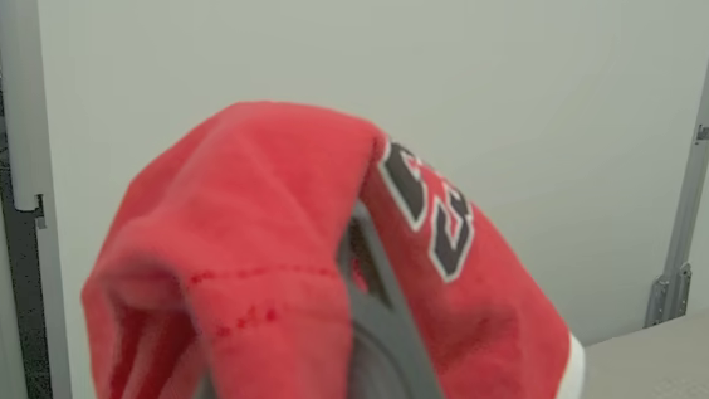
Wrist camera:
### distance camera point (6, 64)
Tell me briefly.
The distance between the lens and point (6, 64) is 49.6 cm.

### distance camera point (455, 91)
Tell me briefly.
The distance between the lens and point (455, 91) is 73.9 cm.

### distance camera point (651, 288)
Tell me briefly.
The distance between the lens and point (651, 288) is 109.8 cm.

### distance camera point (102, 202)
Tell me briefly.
The distance between the lens and point (102, 202) is 57.2 cm.

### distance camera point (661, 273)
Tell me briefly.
The distance between the lens and point (661, 273) is 109.7 cm.

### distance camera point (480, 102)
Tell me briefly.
The distance between the lens and point (480, 102) is 76.4 cm.

